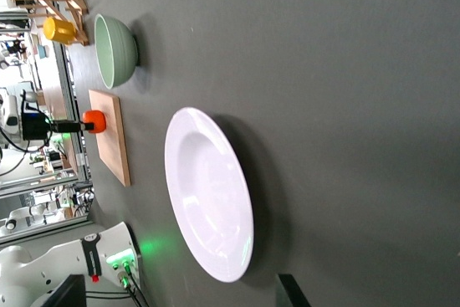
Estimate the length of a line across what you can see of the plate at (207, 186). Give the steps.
Actual size ~ 20.9 cm
Edges: (187, 108), (230, 281)
Size in pixels = sqrt((230 - 187)**2 + (281 - 108)**2) = 178 px
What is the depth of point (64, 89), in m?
2.02
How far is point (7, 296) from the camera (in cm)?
78.3
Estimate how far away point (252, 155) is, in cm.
34.9
